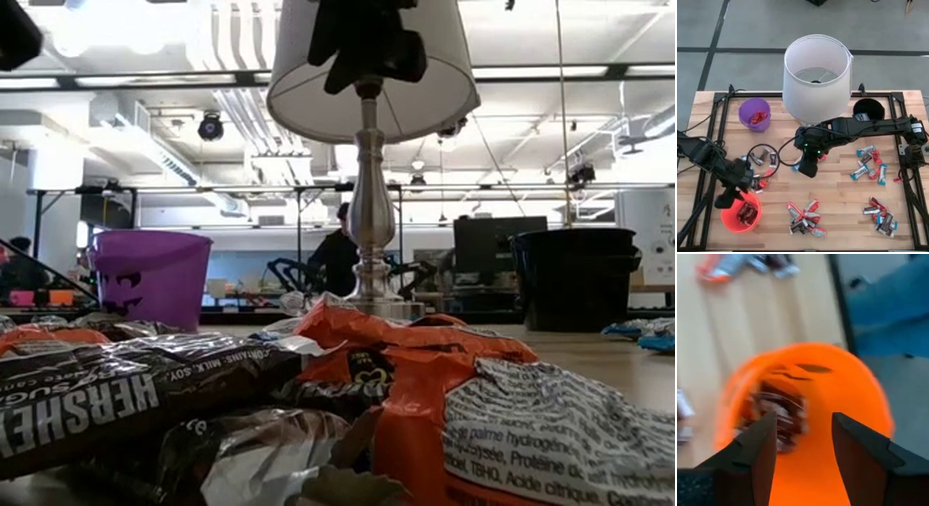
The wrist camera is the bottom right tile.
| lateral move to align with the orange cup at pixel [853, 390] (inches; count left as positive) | -2.2 |
